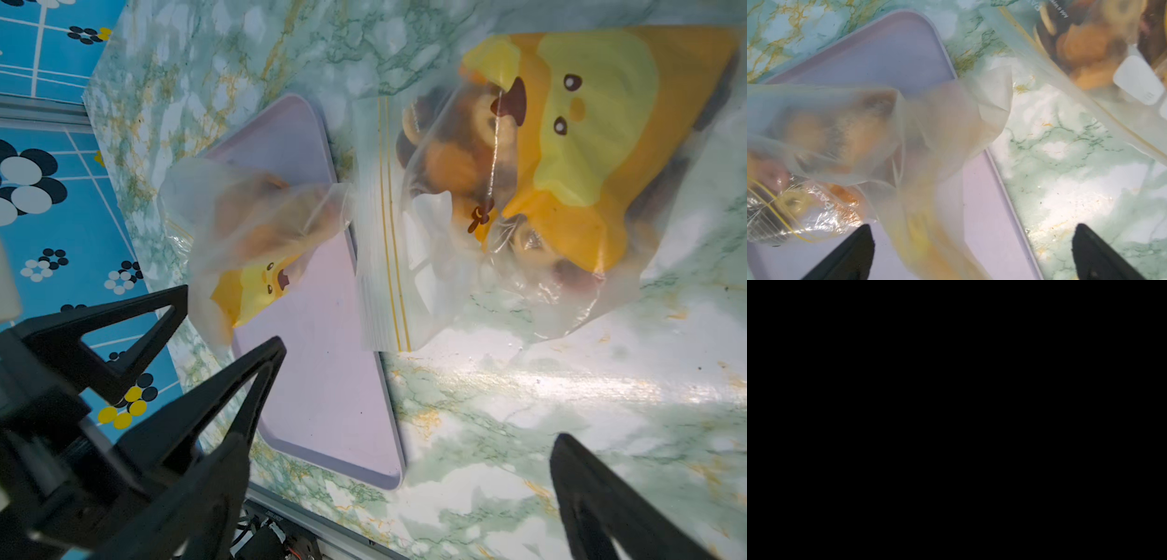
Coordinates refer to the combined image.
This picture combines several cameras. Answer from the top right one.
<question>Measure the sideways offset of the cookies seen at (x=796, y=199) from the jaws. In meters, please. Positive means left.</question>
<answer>0.137</answer>
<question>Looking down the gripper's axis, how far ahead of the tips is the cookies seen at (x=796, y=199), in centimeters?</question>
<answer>6.3</answer>
